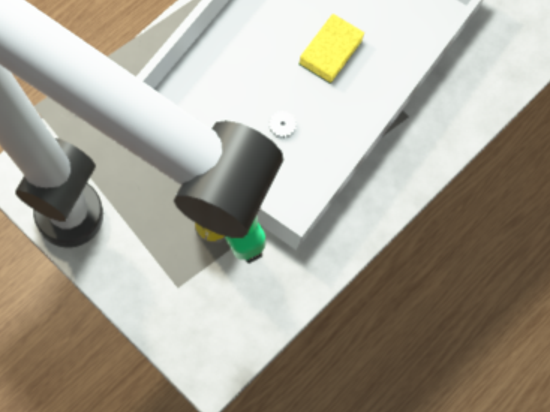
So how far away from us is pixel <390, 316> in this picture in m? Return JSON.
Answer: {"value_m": 2.19}
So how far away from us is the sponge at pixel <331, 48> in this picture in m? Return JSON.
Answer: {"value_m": 1.63}
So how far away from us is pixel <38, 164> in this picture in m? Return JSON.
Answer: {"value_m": 1.24}
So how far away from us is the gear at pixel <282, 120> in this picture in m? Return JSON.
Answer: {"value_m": 1.60}
